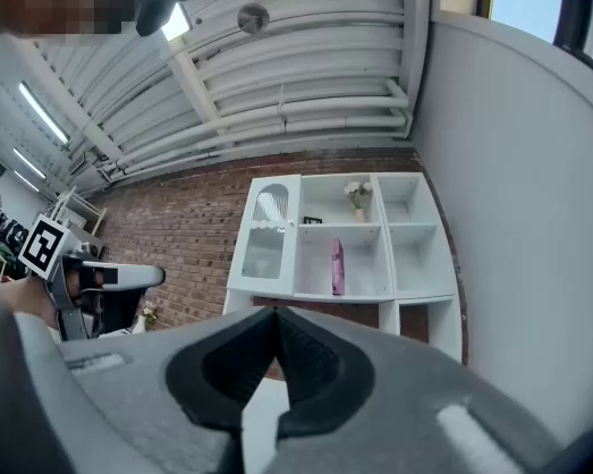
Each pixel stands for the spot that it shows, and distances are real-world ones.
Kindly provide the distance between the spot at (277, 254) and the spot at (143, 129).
268.2 cm
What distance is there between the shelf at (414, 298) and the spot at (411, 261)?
34.3 cm
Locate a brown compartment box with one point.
not in the image
